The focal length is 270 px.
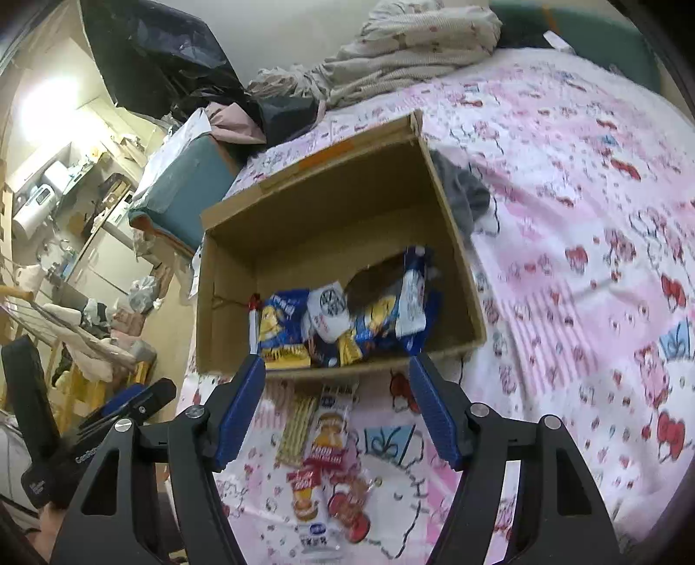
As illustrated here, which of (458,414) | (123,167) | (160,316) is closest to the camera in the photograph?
(458,414)

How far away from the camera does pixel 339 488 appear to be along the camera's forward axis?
214 millimetres

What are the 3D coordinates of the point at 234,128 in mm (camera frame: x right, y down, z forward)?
(-386, -604, 824)

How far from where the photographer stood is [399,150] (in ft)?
0.718

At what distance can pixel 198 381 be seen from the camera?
39.8 cm

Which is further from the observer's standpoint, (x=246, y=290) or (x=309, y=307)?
(x=246, y=290)

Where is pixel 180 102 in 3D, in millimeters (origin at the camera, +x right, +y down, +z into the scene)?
(-661, -789, 781)

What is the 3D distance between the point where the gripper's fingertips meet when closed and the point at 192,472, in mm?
89

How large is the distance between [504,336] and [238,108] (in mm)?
1124

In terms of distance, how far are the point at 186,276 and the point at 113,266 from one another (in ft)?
6.608

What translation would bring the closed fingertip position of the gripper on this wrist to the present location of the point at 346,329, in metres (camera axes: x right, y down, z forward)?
(0.008, 0.004, 0.140)

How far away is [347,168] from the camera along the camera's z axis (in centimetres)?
24.3

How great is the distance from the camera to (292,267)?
36.2 centimetres

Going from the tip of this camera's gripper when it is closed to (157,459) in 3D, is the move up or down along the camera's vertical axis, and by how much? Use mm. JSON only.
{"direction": "down", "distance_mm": 19}

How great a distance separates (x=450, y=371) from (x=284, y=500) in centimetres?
22.8

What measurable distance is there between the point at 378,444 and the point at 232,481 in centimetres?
20.6

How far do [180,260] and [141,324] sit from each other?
1688 mm

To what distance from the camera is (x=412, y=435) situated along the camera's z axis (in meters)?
0.217

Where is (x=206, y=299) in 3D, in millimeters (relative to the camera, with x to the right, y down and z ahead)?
(-157, 12, 297)

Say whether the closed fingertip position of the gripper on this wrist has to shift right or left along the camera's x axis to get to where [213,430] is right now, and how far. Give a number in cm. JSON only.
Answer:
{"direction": "left", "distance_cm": 3.9}

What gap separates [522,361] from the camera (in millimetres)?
194

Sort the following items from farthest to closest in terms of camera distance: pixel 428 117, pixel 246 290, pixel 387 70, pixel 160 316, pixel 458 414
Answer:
pixel 160 316 > pixel 387 70 > pixel 428 117 > pixel 246 290 > pixel 458 414

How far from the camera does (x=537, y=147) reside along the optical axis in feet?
0.930

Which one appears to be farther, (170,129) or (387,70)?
(170,129)

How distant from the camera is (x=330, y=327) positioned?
278 mm

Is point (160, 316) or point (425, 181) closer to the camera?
point (425, 181)

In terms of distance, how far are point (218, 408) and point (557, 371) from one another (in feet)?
0.831
